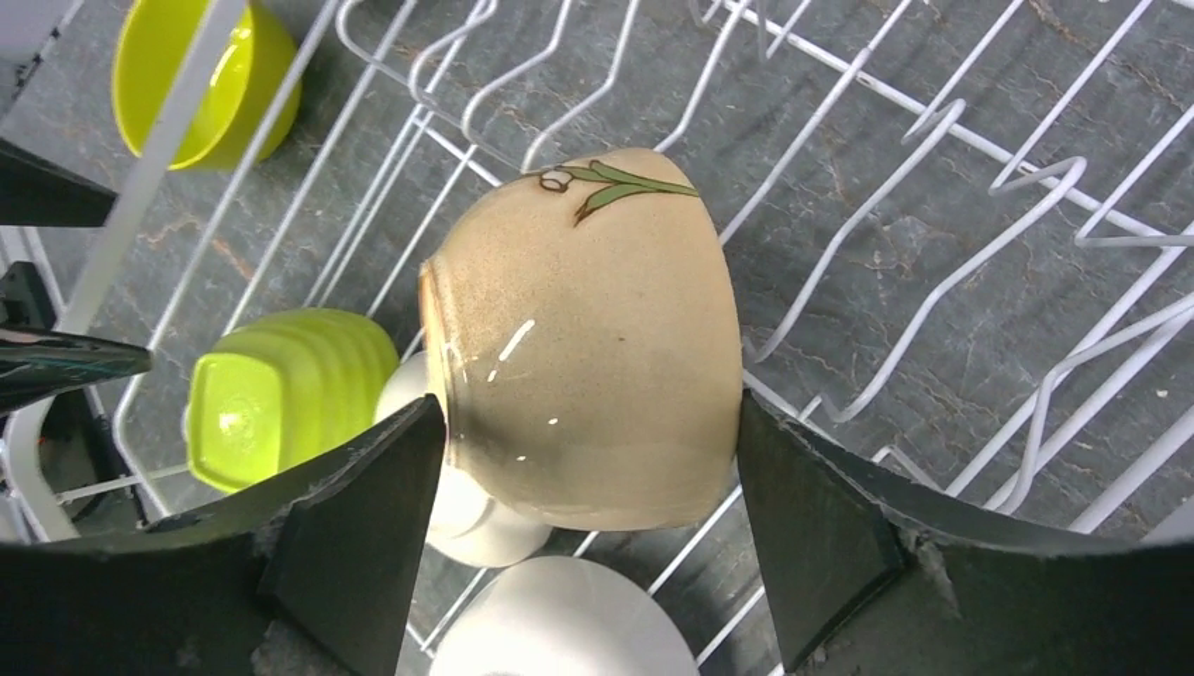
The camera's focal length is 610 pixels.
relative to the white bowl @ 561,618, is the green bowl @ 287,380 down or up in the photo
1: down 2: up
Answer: 2
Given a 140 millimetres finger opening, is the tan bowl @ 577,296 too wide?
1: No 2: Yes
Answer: 1
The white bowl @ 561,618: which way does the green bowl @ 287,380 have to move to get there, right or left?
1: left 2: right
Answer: 2
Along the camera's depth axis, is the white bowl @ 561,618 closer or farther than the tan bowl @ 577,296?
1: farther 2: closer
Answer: 1
